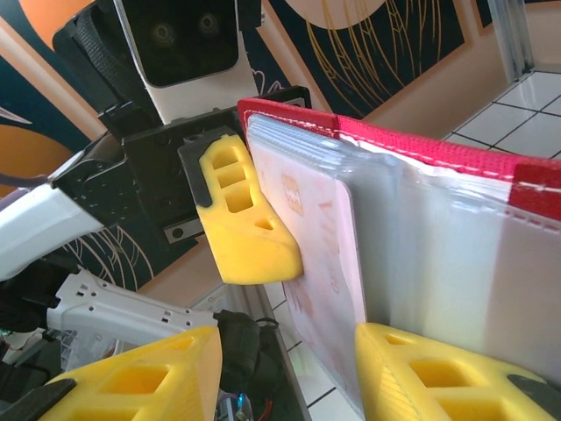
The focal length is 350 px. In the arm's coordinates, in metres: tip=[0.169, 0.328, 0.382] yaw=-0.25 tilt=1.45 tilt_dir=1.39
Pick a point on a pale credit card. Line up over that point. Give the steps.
Pale credit card: pixel (320, 238)
Where the gripper would land: (340, 394)
Offset right in the picture ~ 0.020 m, ignoring height (the point only appears left of the landing spot because of the viewpoint)
Offset up in the picture ~ 0.014 m
Picture right, in the arm's axes = (cos(yaw), sin(yaw)) = (cos(-0.25), sin(-0.25)) = (0.969, -0.247)
Picture up, in the arm's axes = (-sin(yaw), cos(yaw)) = (0.247, 0.969)
Move = offset right * picture right + offset up * picture up = 0.020 * (0.969, -0.247) + 0.014 * (0.247, 0.969) = (0.023, 0.009) m
Goal = tip + move = (0.169, 0.328) + (0.023, 0.009) = (0.192, 0.337) m
Length of the move = sqrt(0.023**2 + 0.009**2) = 0.025 m
Already lined up (within 0.02 m)? 0.025 >= 0.02, so no
